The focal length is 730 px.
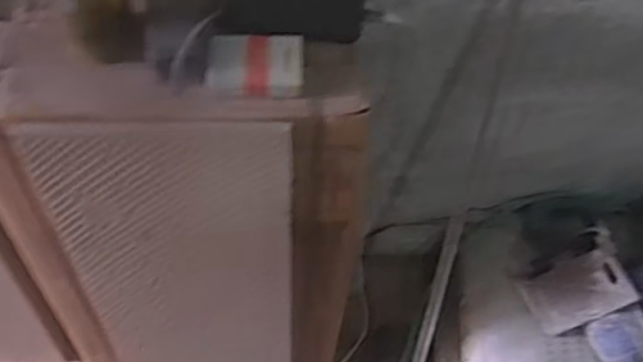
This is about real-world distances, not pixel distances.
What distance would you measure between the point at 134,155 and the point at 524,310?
0.668m

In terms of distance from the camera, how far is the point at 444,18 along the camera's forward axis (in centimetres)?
80.9

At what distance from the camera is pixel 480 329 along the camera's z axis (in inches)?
44.80

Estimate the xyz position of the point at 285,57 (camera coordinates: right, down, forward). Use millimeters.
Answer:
(-34, -114, 663)

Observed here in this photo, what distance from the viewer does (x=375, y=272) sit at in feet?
4.373

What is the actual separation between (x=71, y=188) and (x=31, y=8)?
0.611 ft

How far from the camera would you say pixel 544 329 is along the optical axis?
1088 mm

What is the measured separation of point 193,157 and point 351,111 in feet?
0.539

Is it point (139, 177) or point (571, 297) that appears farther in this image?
point (571, 297)

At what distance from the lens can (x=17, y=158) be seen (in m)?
0.691

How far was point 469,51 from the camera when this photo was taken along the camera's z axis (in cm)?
83.8

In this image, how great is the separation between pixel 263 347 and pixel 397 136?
356 mm

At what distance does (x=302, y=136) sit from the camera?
2.266ft

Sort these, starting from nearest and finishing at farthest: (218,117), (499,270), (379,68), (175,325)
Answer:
(218,117) < (379,68) < (175,325) < (499,270)

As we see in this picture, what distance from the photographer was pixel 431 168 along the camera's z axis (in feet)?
3.511

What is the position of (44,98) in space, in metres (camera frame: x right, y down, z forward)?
(-0.260, -0.077, 0.660)

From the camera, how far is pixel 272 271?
2.921ft

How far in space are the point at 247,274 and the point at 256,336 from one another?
166 mm

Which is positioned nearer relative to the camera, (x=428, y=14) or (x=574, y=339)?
(x=428, y=14)

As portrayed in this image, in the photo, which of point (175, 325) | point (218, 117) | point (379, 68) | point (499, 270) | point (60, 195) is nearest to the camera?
point (218, 117)

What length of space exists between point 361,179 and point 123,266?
0.319 meters

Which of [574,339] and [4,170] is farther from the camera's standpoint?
[574,339]

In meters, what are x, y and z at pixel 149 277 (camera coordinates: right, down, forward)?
(-0.217, 0.122, 0.902)
